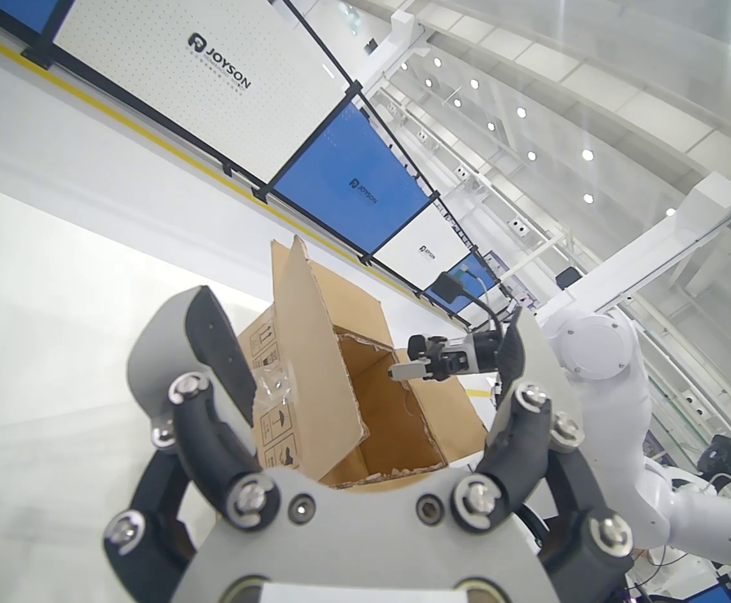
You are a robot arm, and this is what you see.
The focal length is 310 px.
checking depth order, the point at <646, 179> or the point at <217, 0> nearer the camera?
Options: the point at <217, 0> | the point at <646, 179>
the point at <217, 0>

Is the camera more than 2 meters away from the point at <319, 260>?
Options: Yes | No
Yes

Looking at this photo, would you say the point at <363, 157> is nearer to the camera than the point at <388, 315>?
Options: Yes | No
Yes

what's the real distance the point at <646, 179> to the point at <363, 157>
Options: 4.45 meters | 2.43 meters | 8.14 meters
8.14 meters

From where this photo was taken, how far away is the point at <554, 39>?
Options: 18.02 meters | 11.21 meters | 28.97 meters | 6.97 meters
6.97 meters

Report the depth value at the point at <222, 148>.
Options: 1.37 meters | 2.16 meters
2.16 meters

